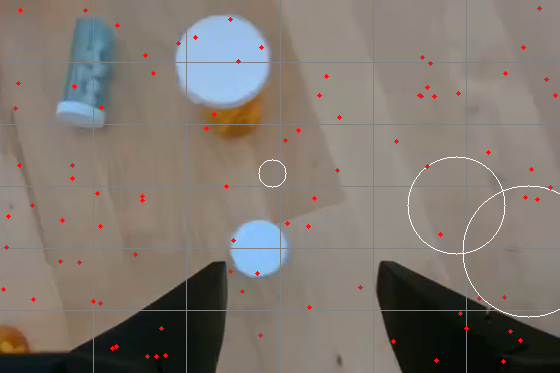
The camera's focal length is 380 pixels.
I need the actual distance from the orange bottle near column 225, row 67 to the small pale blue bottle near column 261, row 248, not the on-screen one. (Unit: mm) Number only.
87
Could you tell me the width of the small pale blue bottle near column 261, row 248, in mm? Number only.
26
